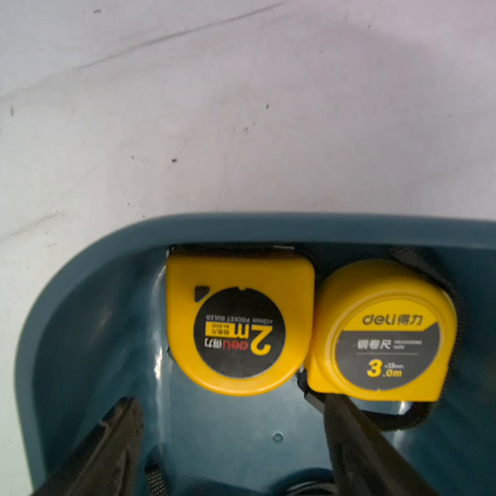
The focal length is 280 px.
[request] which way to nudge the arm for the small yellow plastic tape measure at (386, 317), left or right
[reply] Right.
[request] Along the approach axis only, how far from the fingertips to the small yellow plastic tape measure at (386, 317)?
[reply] 18 millimeters.
